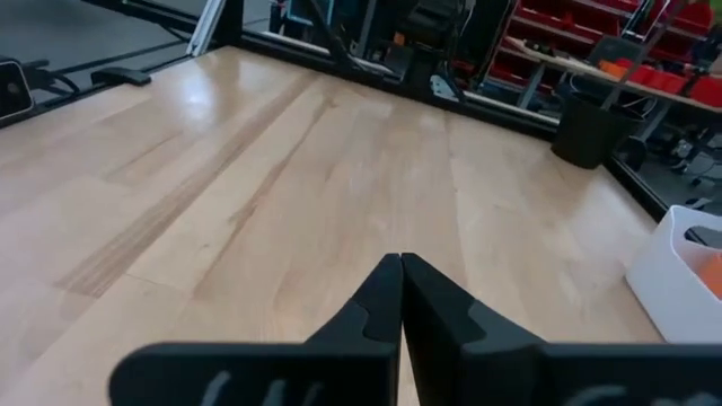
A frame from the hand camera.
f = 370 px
Of pixel x=659, y=115 and pixel x=109, y=47, which one is farther from the camera?

Pixel x=659, y=115

30cm — is pixel x=304, y=120 closer than that to the camera?

No

Give me the direct distance from pixel x=665, y=114 to pixel x=109, y=47. Give it in centimeters.

369.7cm

camera to pixel x=71, y=169 distance pls
Give it in centimeters.

28.8cm

